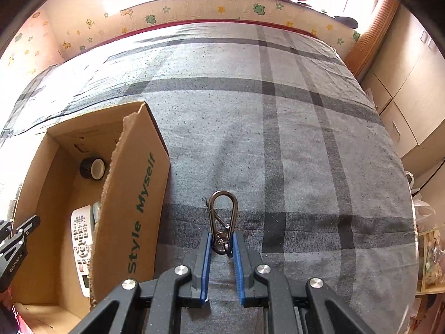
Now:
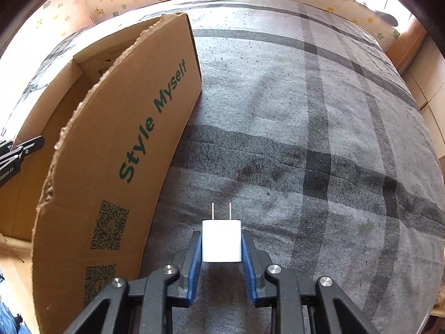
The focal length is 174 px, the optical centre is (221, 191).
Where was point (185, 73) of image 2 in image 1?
[154, 164]
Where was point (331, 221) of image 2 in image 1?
[287, 268]
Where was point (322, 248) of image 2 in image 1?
hidden
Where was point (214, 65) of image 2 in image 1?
[178, 131]
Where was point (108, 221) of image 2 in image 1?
hidden
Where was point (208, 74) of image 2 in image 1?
[174, 144]
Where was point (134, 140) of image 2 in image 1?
[131, 244]
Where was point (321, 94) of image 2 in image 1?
[278, 147]
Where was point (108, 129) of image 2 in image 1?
[115, 251]
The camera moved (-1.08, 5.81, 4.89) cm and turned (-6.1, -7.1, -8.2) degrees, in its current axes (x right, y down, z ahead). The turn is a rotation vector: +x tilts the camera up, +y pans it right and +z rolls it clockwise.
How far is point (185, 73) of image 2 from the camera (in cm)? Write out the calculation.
In image 1: (154, 164)
Lens distortion: too large to triangulate
Estimated depth ≈ 14.2 cm
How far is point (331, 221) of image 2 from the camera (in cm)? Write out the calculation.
In image 1: (287, 268)
Lens distortion: too large to triangulate
Estimated depth ≈ 13.9 cm
